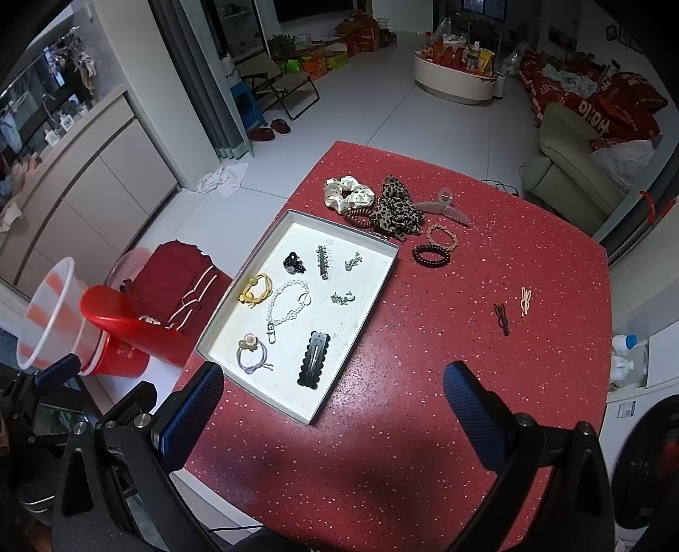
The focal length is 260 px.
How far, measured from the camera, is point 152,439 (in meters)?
0.058

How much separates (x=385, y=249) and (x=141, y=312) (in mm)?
796

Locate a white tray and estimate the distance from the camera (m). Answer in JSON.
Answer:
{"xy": [297, 407], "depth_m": 0.336}

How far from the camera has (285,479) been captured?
0.293 m

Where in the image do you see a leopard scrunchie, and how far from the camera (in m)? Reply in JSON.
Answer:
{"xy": [397, 208], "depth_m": 0.420}

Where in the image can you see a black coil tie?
[431, 256]

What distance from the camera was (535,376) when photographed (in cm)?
30.7

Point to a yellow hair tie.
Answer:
[254,288]

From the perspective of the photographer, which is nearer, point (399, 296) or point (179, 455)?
point (179, 455)

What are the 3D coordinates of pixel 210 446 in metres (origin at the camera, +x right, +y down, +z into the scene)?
(-0.189, 0.244, 0.319)

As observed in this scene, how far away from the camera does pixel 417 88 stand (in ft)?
5.858

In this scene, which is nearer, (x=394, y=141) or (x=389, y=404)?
(x=389, y=404)

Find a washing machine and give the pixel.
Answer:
(645, 458)

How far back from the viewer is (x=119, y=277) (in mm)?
1120

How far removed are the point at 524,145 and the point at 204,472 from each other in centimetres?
240.7

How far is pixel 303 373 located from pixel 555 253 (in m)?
0.542

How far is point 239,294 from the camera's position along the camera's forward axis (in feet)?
1.358

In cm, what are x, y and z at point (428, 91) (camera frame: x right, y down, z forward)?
(86.3, -177.2, 172.5)

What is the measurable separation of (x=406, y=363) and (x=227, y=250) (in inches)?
42.50

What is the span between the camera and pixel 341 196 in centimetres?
46.0

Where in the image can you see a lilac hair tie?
(251,355)

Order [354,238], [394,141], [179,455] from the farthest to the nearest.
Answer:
1. [394,141]
2. [354,238]
3. [179,455]

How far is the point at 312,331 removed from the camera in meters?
0.381
